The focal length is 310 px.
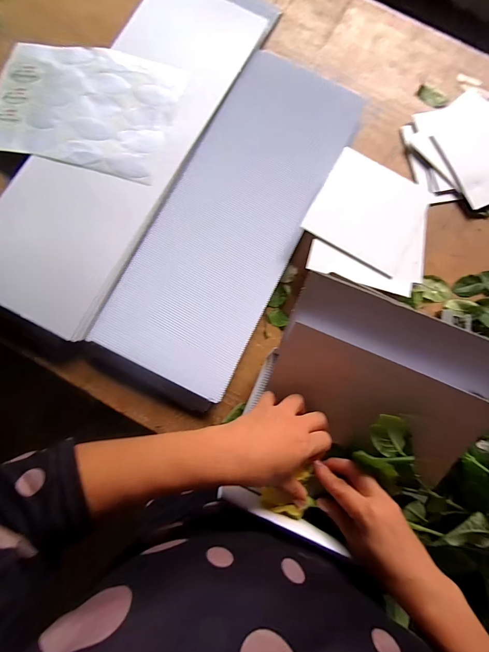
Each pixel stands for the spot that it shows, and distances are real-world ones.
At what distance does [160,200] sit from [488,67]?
686mm

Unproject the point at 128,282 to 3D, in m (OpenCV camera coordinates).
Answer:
(-0.179, -0.067, 0.478)

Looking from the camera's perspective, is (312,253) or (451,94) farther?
(451,94)

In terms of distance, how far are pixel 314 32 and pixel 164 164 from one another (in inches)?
16.59

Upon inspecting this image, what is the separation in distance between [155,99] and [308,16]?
369 mm

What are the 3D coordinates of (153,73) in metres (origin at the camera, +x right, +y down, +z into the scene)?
(-0.151, -0.420, 0.517)

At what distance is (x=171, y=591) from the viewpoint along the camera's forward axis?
190 millimetres

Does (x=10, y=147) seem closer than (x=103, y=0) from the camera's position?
Yes

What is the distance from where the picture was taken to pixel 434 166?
554 mm

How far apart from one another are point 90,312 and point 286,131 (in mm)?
440

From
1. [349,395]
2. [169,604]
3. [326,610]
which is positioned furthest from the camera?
[349,395]

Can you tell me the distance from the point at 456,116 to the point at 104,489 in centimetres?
78.1

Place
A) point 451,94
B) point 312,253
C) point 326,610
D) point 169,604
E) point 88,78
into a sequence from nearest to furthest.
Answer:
point 169,604, point 326,610, point 312,253, point 88,78, point 451,94

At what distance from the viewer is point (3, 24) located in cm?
54.8

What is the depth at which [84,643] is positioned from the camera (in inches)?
6.32

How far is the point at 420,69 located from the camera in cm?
59.4

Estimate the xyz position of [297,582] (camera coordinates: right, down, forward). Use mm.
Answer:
(38, 184, 222)

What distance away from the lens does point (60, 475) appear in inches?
8.86

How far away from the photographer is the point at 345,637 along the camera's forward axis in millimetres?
199

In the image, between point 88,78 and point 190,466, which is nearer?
point 190,466

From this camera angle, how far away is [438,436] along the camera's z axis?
0.339 m

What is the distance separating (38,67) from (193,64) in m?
0.262

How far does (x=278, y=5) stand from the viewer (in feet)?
1.984
